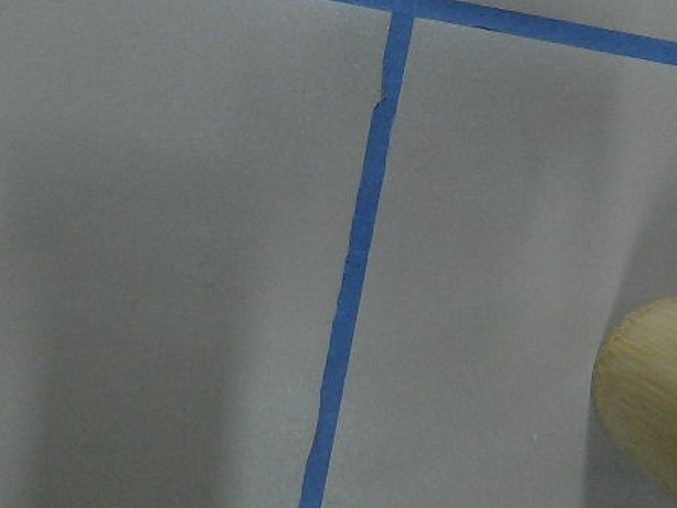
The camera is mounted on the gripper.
The camera is separated from point [409, 96] by 31 centimetres.
Point [465, 192] and point [607, 449] sit about 13 centimetres from each other.
Straight-line distance, point [249, 240] to point [209, 64]: 8 centimetres.
The distance from the camera to point [429, 371] comes out to 32 centimetres.
Point [429, 371] lies at a distance from point [445, 95] of about 12 centimetres.
The camera sees point [465, 192] at a depth of 31 centimetres.
